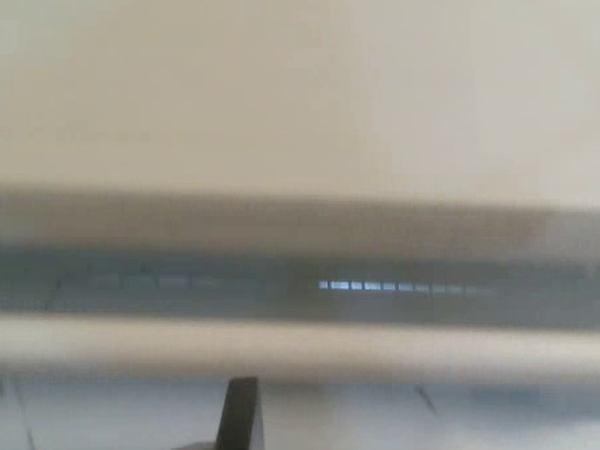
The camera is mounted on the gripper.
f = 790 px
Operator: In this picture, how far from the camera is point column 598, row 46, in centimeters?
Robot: 32.4
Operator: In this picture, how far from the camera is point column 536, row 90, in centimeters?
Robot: 31.4
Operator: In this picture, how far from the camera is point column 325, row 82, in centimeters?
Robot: 30.5
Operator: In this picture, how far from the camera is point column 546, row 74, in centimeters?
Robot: 31.6
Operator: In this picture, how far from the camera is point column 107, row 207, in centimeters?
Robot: 29.3
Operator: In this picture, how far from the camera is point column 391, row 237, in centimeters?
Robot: 31.1
